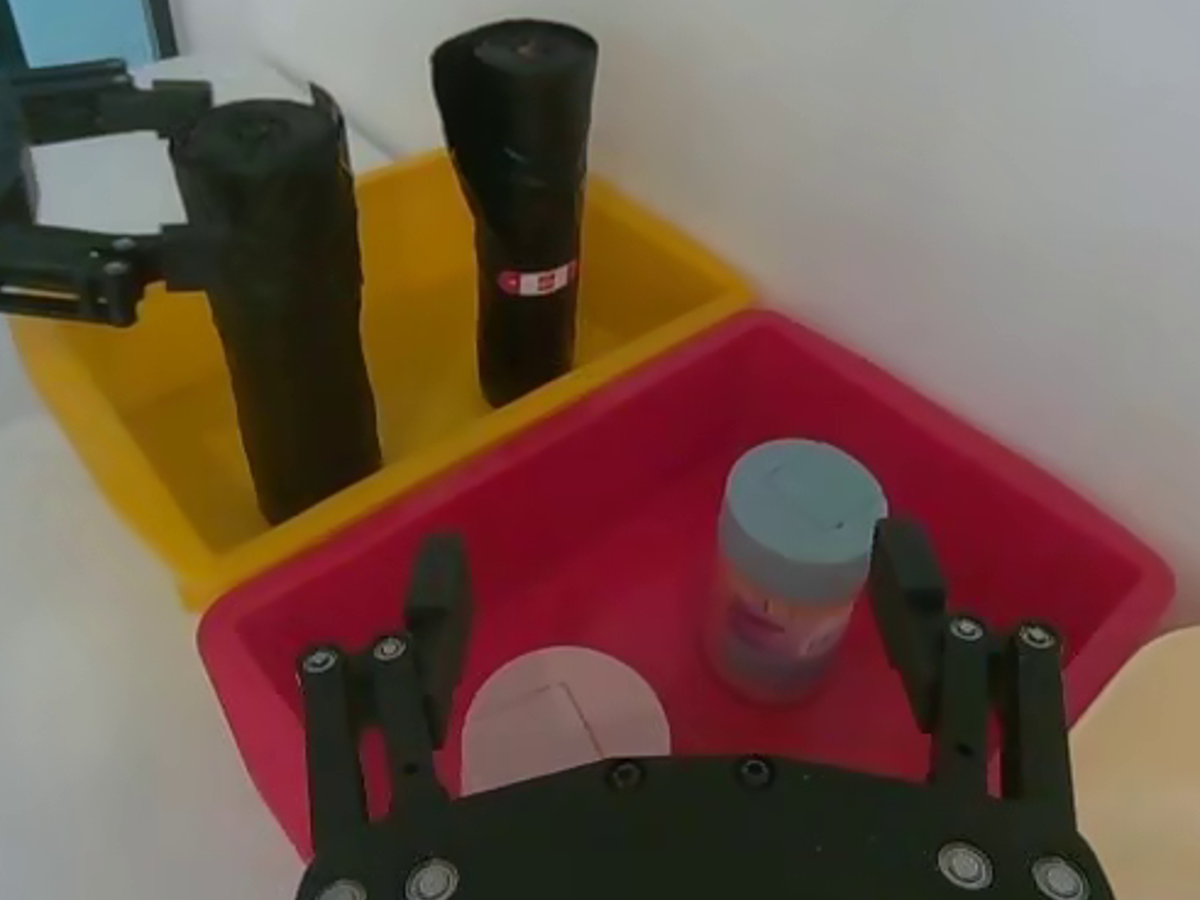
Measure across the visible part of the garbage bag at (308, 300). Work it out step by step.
True span ≈ 4.6 cm
Endpoints: (212, 324), (362, 287)
Span in pixels = sqrt((362 - 212)^2 + (324 - 287)^2) = 154 px
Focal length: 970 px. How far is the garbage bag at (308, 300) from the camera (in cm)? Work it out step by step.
Distance = focal length * true span / span in pixels = 970 * 4.6 / 154 = 29.0 cm
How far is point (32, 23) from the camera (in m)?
1.600
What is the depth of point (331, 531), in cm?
28.2
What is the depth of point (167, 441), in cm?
39.9
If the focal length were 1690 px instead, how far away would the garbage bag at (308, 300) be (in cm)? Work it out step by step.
Distance = focal length * true span / span in pixels = 1690 * 4.6 / 154 = 50.5 cm
